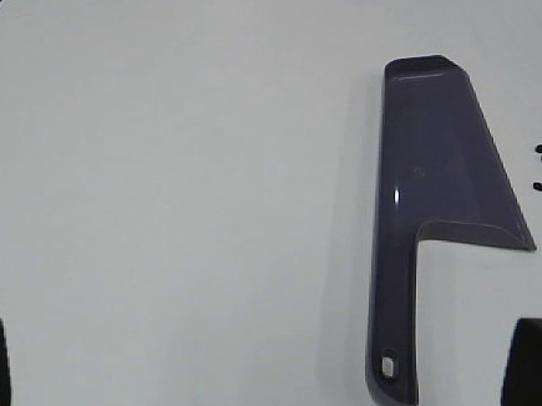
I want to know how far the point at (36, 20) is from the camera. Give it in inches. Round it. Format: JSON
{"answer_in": 25}
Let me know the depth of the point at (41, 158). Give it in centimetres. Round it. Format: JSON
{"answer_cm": 52}
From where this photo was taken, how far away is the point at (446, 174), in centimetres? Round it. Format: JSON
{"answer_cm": 50}
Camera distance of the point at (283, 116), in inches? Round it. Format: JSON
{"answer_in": 22}
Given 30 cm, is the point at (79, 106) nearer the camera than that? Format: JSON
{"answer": false}
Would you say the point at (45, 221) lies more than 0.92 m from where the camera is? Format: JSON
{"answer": false}
